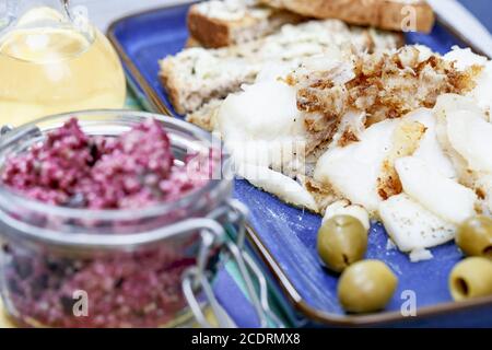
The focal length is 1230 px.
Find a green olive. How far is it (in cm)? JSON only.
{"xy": [366, 287], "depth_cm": 41.3}
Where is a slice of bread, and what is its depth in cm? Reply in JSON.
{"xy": [252, 57], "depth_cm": 56.0}
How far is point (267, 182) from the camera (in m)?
0.475
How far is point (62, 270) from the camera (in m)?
0.385
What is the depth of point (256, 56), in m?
0.560
